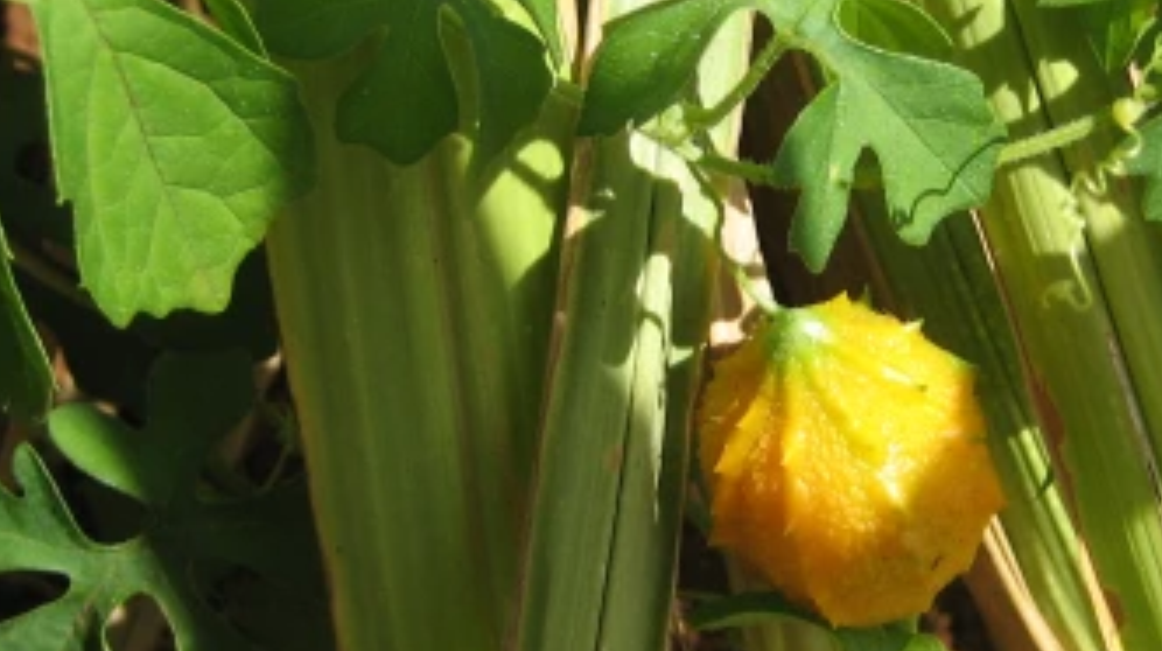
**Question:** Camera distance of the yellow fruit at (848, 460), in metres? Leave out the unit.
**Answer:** 0.312

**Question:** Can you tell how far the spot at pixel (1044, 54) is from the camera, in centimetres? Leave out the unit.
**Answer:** 33.7

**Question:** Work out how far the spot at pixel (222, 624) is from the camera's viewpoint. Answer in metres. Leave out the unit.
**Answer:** 0.351

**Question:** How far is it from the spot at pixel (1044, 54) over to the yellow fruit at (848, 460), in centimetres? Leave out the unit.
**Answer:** 6.2

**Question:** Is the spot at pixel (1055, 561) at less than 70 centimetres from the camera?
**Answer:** Yes

